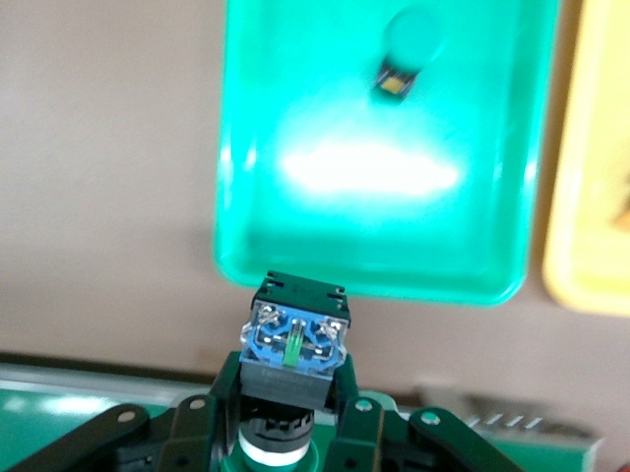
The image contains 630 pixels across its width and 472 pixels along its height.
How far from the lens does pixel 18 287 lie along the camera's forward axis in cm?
35.1

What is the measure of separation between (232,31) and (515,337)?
13.70 inches

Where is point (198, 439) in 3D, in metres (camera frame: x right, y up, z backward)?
(-0.030, -0.051, -0.095)

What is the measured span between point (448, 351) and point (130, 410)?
286mm

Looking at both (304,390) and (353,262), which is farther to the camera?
(353,262)

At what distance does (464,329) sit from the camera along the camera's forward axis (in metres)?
0.333

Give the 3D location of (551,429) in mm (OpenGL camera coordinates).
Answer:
(176, -144, -284)

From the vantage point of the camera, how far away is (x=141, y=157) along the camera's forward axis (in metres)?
0.334

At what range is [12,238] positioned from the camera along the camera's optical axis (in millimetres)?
347

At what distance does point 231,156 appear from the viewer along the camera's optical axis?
31.1 centimetres

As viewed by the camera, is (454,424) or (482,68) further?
(482,68)

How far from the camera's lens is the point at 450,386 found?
0.337m

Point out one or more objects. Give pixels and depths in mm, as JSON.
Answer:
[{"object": "button", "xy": [292, 342], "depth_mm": 135}, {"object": "yellow tray", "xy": [591, 246], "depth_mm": 319}, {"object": "green tray", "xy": [305, 231], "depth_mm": 332}]

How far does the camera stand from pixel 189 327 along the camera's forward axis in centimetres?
34.6

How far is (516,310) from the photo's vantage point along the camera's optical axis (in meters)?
0.328

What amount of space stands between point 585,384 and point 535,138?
22.0cm

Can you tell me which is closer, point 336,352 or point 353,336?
point 336,352

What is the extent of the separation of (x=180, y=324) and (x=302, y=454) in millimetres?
232
